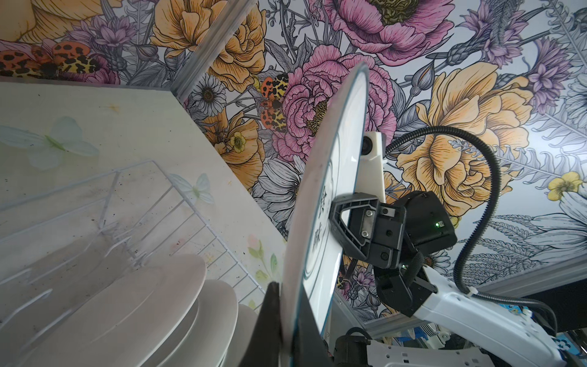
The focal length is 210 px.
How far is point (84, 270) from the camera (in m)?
0.278
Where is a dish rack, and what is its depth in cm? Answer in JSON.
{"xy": [80, 235], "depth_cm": 29.4}
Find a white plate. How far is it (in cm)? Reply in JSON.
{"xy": [202, 348], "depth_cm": 19.2}
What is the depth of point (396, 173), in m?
0.583
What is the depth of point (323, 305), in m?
0.166
